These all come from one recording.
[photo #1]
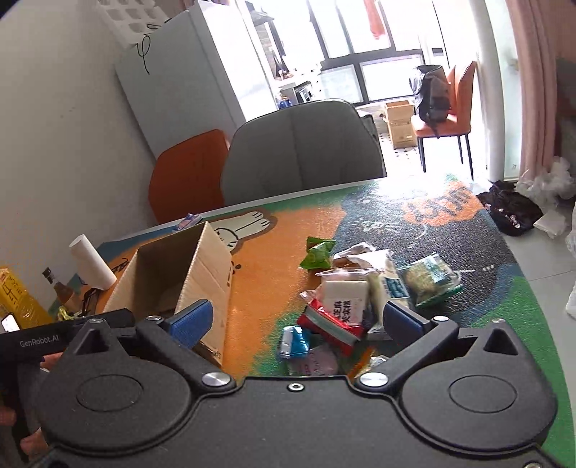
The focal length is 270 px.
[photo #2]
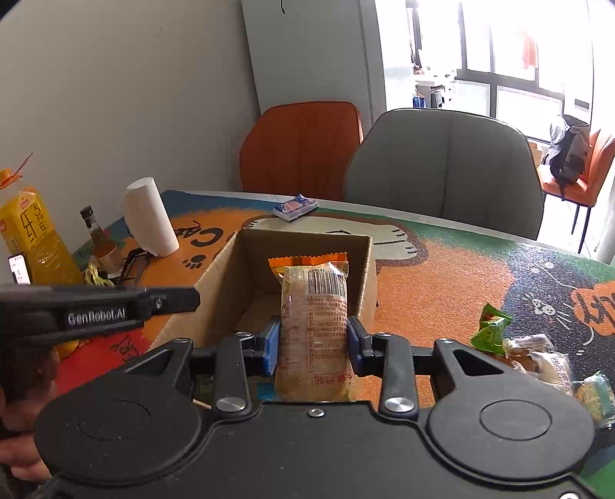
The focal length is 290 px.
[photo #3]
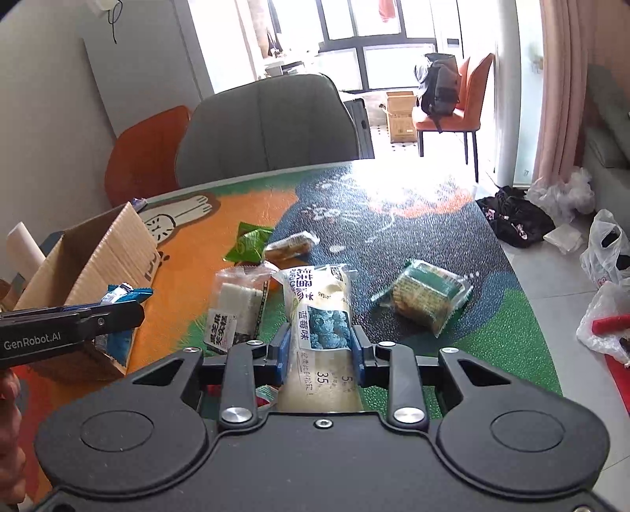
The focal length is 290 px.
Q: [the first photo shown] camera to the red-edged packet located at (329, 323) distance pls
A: ~26.5 centimetres
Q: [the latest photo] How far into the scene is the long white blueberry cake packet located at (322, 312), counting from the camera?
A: ~13.4 centimetres
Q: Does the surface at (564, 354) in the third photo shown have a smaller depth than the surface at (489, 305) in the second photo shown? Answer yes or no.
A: no
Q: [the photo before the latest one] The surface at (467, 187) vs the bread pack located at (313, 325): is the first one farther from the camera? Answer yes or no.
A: yes
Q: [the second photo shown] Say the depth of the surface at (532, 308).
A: ~29.4 centimetres
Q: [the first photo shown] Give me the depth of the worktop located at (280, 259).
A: ~44.1 centimetres
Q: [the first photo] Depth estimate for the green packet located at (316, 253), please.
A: ~38.4 centimetres
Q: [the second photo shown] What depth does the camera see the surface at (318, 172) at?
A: ~92.4 centimetres
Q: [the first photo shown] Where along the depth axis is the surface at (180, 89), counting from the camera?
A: ~91.9 centimetres
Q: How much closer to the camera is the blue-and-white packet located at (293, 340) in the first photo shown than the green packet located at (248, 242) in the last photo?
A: 5.6 centimetres
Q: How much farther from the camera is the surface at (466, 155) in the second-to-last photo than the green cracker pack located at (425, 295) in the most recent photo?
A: 34.5 centimetres
